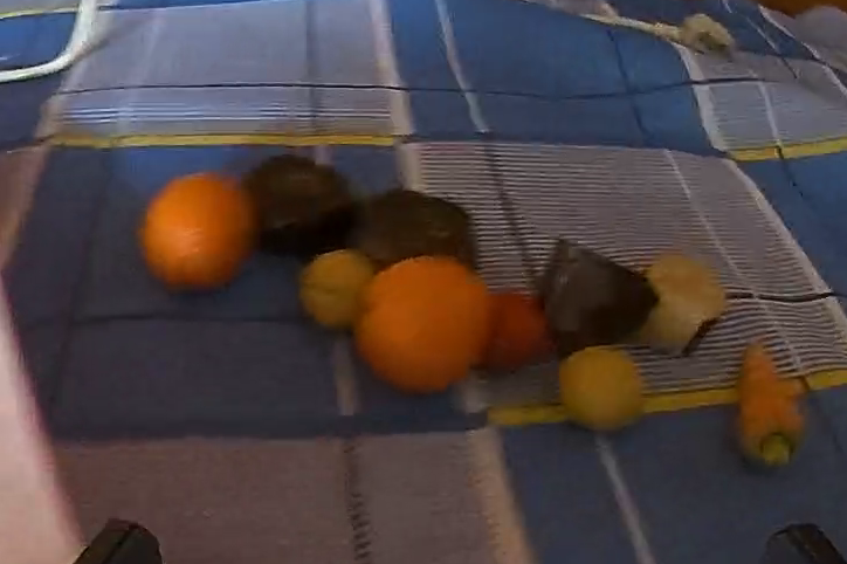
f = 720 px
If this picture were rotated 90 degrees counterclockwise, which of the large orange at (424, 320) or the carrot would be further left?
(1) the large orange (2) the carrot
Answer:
(1)
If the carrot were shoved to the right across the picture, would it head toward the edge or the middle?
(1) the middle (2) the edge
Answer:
(2)
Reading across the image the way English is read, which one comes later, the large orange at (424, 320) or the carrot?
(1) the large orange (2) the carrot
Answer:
(2)
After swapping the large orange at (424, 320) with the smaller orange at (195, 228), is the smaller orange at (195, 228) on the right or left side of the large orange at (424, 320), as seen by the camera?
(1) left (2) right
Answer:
(2)
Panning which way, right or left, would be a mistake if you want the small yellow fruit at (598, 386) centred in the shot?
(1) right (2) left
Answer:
(2)
